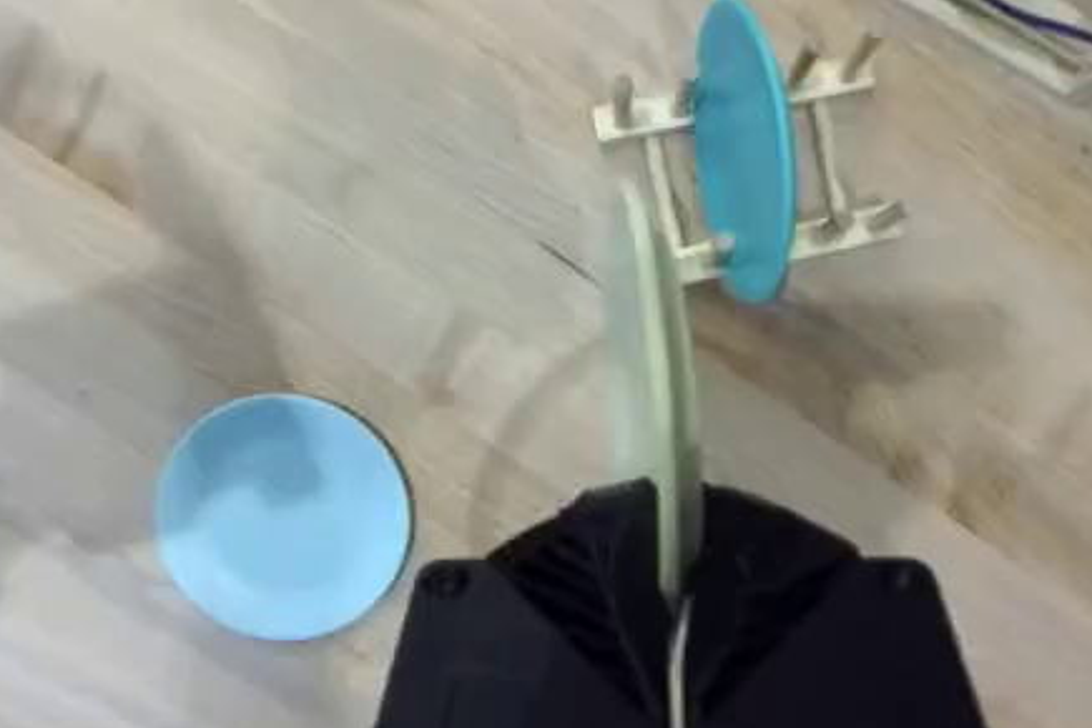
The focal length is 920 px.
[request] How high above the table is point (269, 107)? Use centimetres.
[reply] 0.0 cm
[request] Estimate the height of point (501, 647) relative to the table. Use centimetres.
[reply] 32.4 cm
